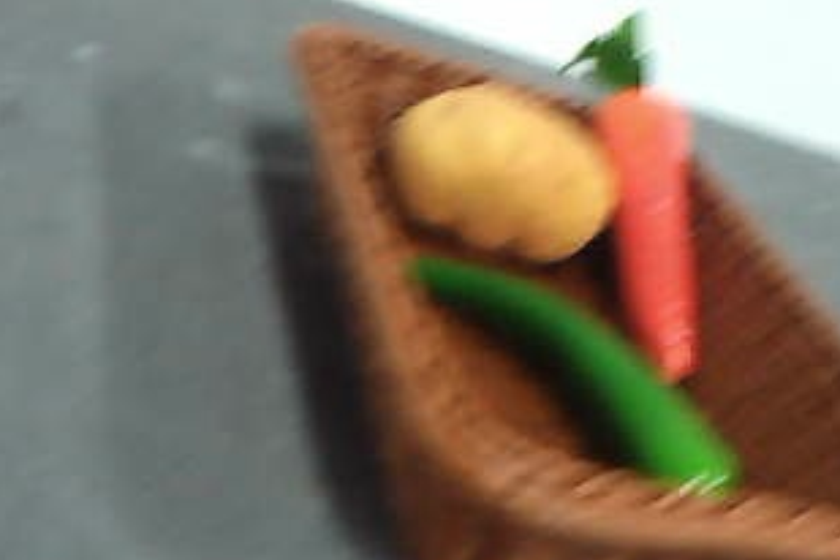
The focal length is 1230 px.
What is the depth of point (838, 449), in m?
0.414
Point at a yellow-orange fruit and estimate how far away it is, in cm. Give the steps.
Position in the image: (504, 172)
Opposite edges: (393, 125), (611, 218)
Size in pixels = √((611 - 393)² + (218 - 125)²) = 237 px
Physical size ≈ 9.3 cm
Distance = focal length · physical size / size in pixels = 1230 · 9.3 / 237 = 48.3 cm
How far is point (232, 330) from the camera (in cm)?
40.3
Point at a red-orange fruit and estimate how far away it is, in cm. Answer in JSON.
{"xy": [653, 229], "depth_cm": 48.8}
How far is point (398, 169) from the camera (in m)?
0.475
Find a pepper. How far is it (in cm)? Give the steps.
Position in the image: (585, 371)
Opposite edges: (561, 389), (616, 329)
Size in pixels = √((616 - 561)² + (389 - 329)²) = 81 px
Physical size ≈ 2.8 cm
Distance = focal length · physical size / size in pixels = 1230 · 2.8 / 81 = 42.5 cm
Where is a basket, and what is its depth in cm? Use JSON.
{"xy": [789, 463], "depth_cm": 42.5}
